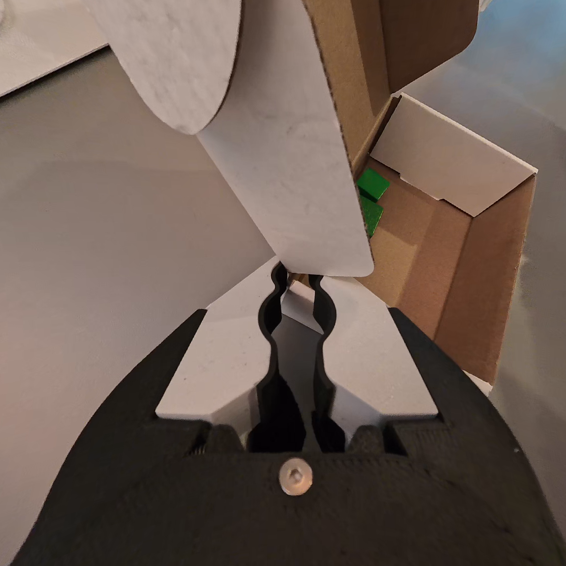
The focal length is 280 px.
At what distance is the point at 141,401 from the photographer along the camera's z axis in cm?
6.8

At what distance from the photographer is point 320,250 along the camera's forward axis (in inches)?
3.52

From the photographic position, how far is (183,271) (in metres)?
0.174

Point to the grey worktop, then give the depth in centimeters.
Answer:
[92, 239], 17.2 centimeters

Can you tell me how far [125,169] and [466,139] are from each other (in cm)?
22.6

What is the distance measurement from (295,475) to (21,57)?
0.992 ft

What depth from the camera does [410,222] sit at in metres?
0.211

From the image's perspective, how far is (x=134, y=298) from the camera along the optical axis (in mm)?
165

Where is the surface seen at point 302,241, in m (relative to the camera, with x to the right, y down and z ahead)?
(0.007, -0.013, 0.089)

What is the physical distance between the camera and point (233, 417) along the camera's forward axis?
0.218 ft

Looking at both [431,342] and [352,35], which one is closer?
[431,342]

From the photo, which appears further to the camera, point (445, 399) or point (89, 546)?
point (445, 399)

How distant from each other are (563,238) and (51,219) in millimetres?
391

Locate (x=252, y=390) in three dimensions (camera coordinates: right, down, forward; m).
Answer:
(-0.007, 0.026, 0.068)

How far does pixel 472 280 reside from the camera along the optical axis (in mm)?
177

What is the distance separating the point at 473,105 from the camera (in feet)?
0.895

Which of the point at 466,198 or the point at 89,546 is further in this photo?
the point at 466,198

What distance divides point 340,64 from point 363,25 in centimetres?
2.8
